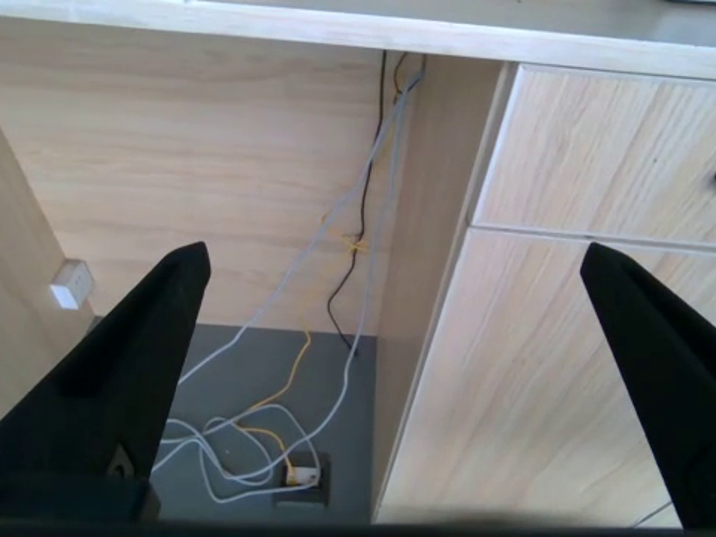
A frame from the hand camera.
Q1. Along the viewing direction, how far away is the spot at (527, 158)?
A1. 30.8 cm or so.

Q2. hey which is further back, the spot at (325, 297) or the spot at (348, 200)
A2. The spot at (325, 297).

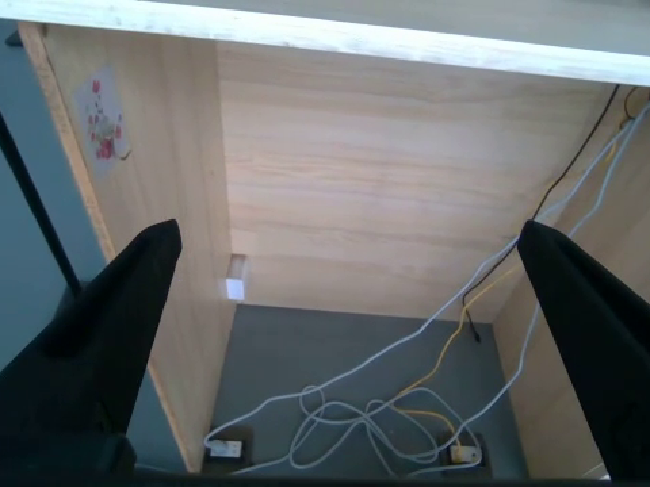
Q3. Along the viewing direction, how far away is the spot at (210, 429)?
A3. 108.7 cm or so.

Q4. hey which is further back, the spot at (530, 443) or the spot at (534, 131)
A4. The spot at (530, 443).

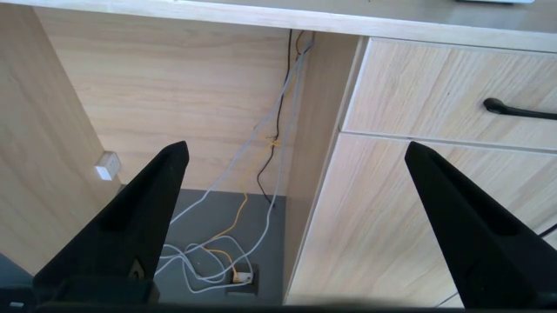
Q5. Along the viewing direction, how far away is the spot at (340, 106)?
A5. 40.1 cm or so.

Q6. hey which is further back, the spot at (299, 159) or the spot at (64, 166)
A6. The spot at (64, 166).

